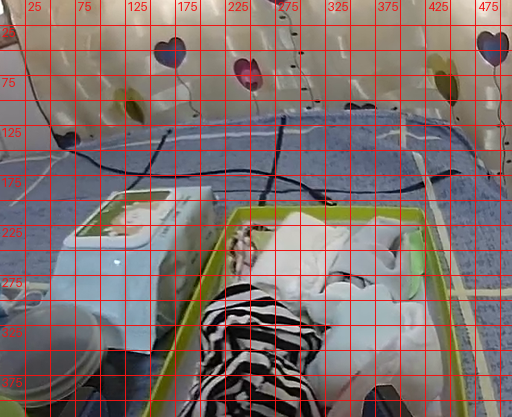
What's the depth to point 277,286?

about 244 millimeters

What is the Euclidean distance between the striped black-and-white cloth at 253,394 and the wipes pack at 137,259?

about 128 millimeters

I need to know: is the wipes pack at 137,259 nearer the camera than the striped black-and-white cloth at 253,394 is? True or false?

false

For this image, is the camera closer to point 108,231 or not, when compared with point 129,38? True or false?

true

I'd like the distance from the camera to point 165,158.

about 587 millimeters

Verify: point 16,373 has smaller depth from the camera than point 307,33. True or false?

true

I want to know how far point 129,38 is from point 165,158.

about 199 millimeters

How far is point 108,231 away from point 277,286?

about 124 millimeters

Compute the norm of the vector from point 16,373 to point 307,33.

about 563 millimeters

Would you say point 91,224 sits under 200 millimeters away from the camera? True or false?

false

